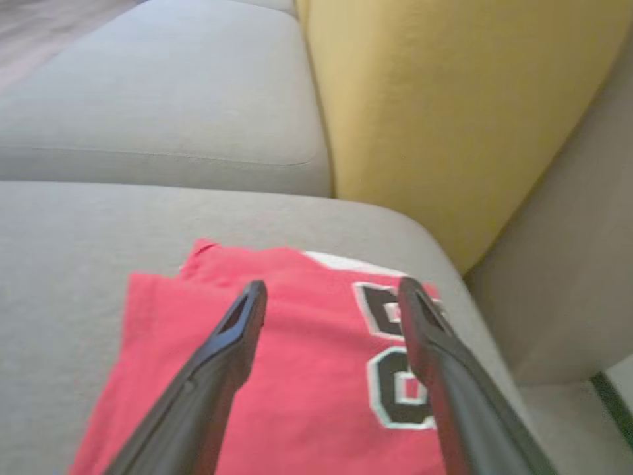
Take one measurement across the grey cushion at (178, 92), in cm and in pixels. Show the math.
Actual size ~ 51.9 cm
Edges: (15, 85), (316, 99)
Size in pixels = sqrt((316 - 15)**2 + (99 - 85)**2) = 301 px
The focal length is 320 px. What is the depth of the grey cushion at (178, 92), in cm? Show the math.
Distance = focal length * actual size / size in pixels = 320 * 51.9 / 301 = 55.2 cm
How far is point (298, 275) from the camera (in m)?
0.225
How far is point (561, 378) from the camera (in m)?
0.623
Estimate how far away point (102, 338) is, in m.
0.211
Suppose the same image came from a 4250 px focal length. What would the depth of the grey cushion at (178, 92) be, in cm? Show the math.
Distance = focal length * actual size / size in pixels = 4250 * 51.9 / 301 = 732.8 cm
